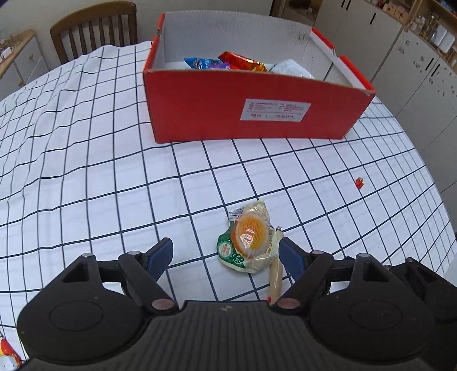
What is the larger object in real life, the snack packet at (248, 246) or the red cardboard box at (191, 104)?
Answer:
red cardboard box
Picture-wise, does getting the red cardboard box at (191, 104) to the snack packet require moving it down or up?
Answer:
down
